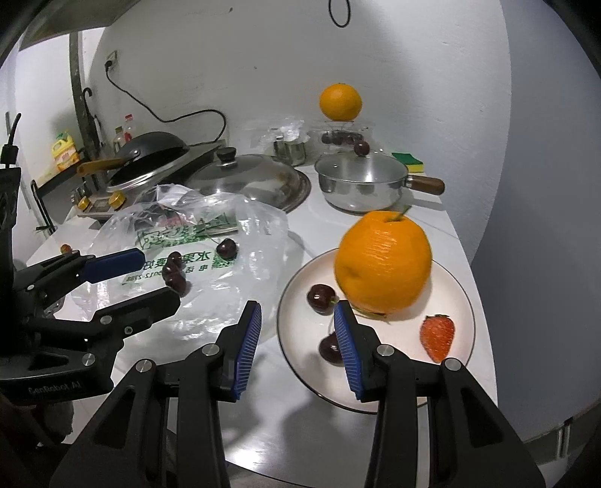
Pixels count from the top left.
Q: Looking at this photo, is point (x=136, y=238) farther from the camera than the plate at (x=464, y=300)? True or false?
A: True.
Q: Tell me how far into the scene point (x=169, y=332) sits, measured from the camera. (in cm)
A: 22.3 cm from the camera.
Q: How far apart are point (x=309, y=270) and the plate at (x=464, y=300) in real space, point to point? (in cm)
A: roughly 16.7 cm
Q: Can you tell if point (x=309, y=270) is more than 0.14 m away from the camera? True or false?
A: True.
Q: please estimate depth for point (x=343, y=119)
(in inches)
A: It's roughly 17.6 in from the lens.
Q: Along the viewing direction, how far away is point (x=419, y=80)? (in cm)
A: 43.2 cm or so.
